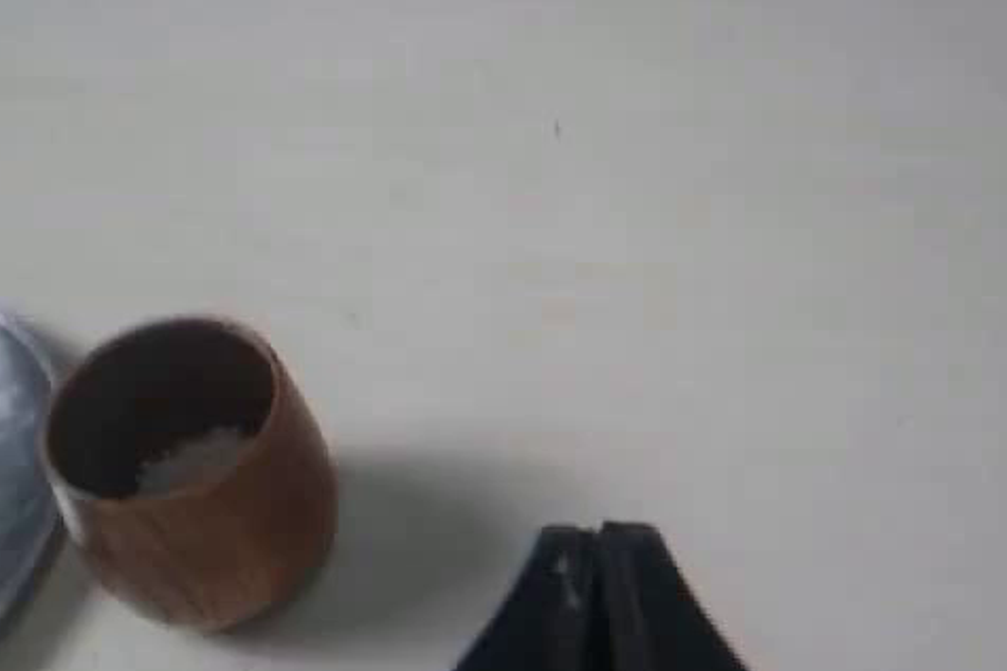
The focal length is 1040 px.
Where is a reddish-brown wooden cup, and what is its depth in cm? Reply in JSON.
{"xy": [216, 549], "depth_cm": 29.3}
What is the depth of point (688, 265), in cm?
44.4
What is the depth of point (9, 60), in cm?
53.5
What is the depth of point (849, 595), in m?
0.345
